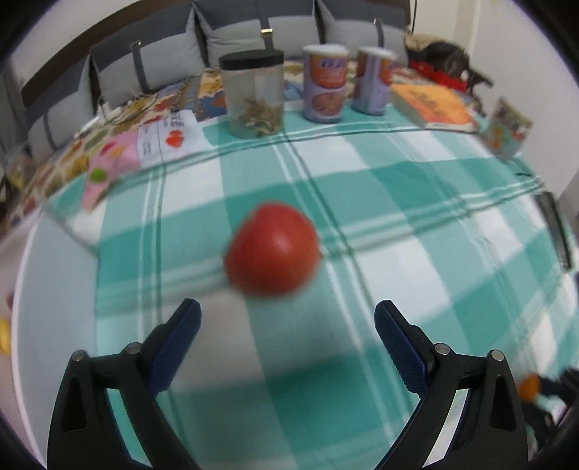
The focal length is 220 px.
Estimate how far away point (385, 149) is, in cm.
26.9
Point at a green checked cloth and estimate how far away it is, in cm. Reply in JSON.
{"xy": [425, 222], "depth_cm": 20.3}
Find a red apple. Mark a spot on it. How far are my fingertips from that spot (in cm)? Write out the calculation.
Where the fingertips would meet: at (286, 297), depth ~ 13.1 cm
Red apple: at (272, 256), depth ~ 12.8 cm
Ahead = object depth - fingertip depth = 12.8 - 13.1 = -0.3 cm
Right of the fingertips ~ -0.8 cm
Down from the fingertips ~ -2.5 cm
Straight-line distance = sqrt(ahead**2 + right**2 + down**2) = sqrt((-0.3)**2 + (-0.8)**2 + (-2.5)**2) = 2.6 cm
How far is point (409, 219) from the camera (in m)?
0.205
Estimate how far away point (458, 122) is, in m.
0.304
